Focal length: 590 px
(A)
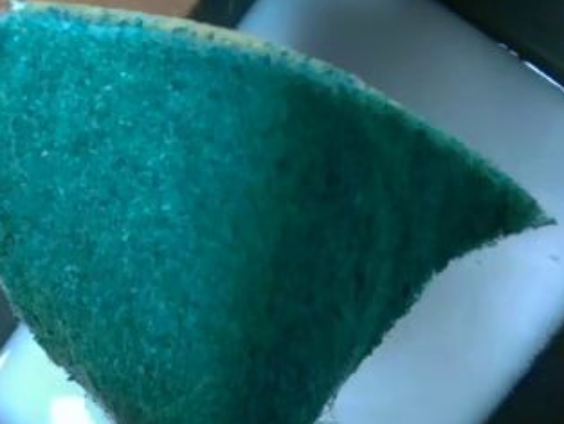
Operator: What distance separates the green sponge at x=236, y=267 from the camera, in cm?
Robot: Estimated at 5.8 cm.
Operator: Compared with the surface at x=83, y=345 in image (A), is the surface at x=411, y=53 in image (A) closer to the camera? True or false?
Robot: False.
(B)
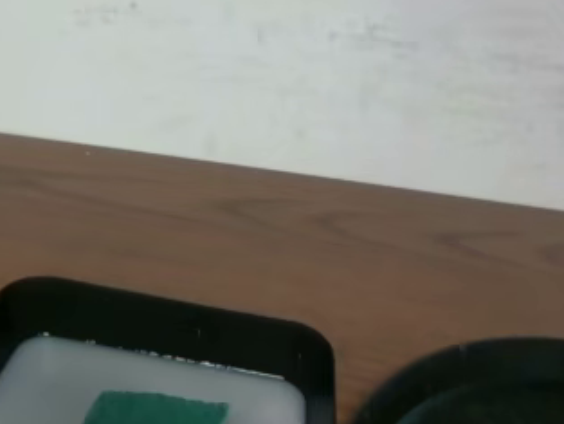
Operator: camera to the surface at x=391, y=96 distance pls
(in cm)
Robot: Its depth is about 58.4 cm.
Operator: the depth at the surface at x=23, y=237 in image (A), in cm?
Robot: Looks like 6.0 cm.
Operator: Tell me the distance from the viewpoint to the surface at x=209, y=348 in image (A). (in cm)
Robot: About 5.7 cm.
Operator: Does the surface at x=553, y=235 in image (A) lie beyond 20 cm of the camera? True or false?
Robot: True.
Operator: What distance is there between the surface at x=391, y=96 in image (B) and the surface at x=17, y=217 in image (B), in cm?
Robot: Approximately 36.1 cm.
